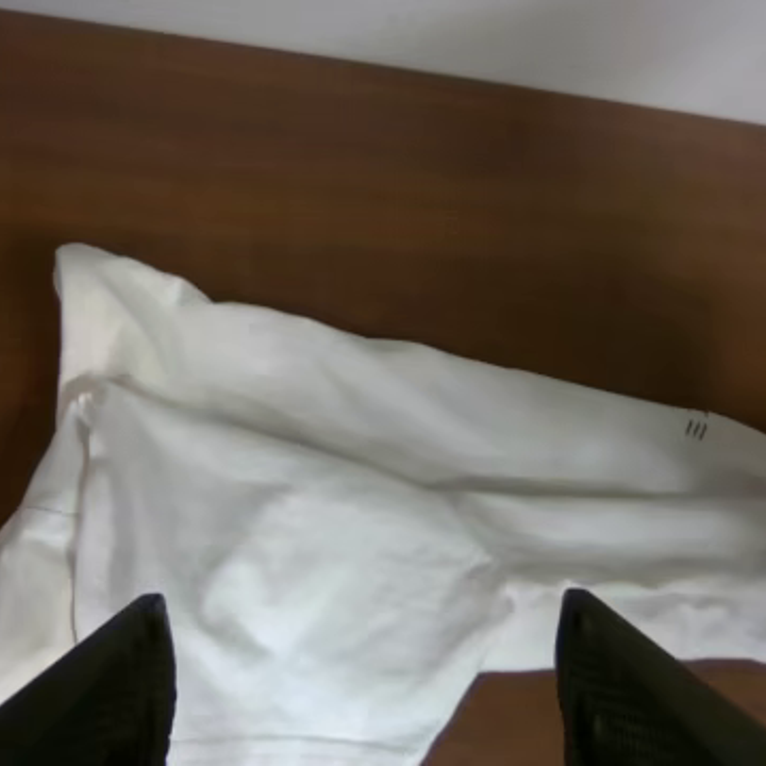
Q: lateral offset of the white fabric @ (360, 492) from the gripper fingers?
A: Should be 0.004 metres left.
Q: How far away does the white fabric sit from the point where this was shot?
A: Estimated at 0.302 metres.
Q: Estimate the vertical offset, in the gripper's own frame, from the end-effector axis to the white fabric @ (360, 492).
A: It's 0.103 metres down.
